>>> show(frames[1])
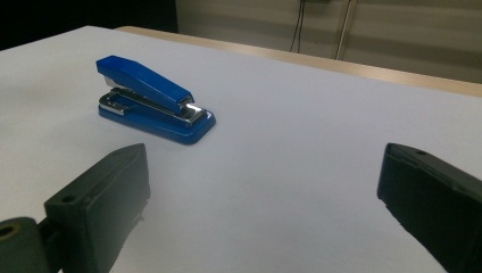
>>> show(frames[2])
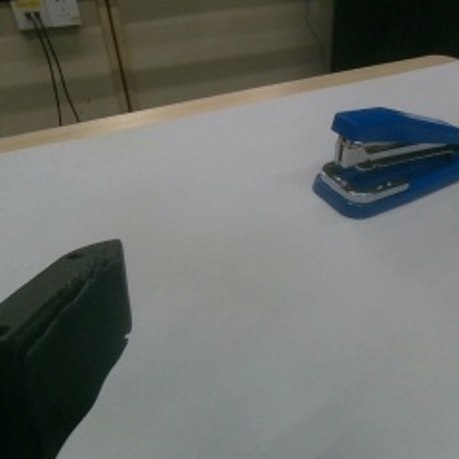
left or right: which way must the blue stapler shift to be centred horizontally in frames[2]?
Left
